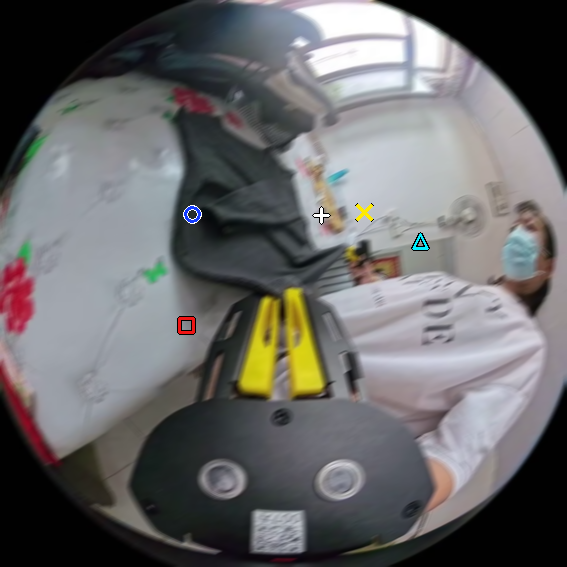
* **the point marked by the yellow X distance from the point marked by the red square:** 2108mm
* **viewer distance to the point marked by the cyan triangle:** 1493mm
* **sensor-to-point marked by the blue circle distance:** 221mm
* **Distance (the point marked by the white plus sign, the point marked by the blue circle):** 838mm
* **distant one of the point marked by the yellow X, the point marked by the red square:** the point marked by the yellow X
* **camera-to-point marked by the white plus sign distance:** 913mm
